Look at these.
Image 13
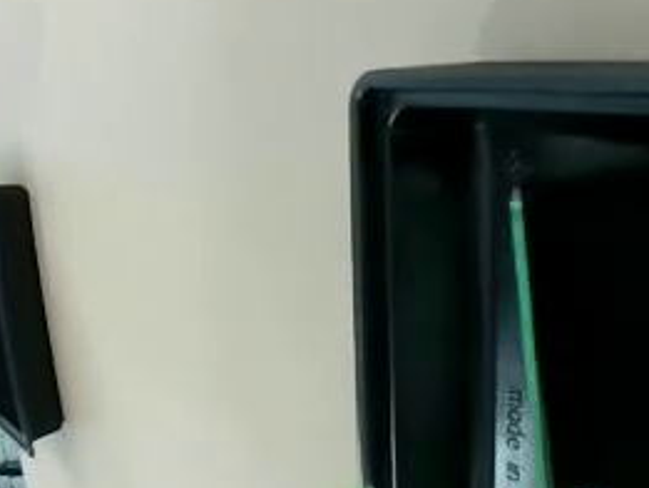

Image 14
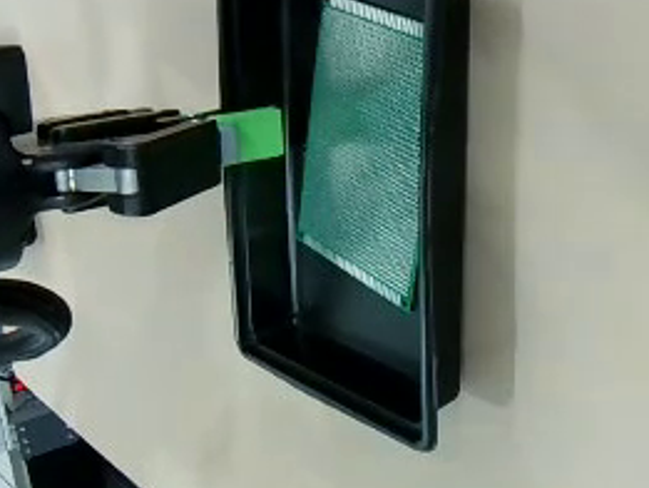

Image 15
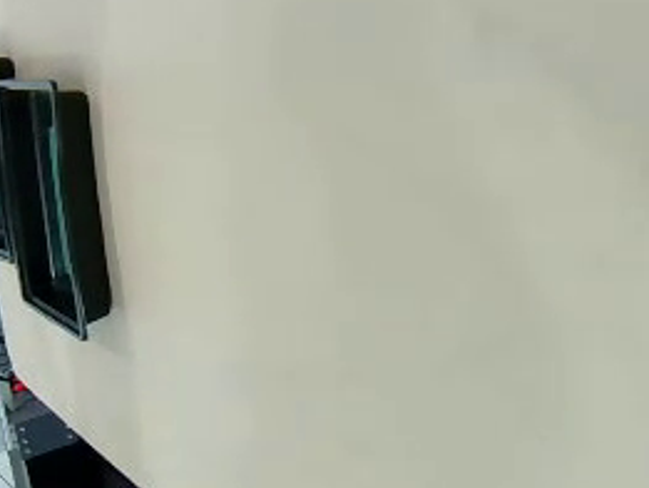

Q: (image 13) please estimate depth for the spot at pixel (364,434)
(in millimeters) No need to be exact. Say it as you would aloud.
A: Two hundred six millimetres
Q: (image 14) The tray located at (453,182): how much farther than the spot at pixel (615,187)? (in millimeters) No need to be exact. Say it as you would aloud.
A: Forty-five millimetres
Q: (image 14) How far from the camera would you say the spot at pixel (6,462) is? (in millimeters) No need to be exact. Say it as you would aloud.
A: Two thousand three hundred ten millimetres
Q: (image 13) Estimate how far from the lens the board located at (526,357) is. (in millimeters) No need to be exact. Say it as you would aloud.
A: Two hundred one millimetres
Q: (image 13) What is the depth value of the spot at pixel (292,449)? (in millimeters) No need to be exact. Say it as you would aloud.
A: Three hundred fourteen millimetres
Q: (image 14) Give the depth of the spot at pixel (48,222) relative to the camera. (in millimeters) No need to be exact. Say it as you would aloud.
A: Seven hundred forty millimetres
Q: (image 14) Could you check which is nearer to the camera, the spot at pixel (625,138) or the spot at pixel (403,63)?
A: The spot at pixel (625,138)
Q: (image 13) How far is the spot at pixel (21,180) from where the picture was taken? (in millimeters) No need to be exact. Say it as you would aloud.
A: Five hundred eighty-six millimetres
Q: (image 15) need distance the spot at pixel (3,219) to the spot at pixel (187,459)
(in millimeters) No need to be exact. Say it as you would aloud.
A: Three hundred fifty-two millimetres
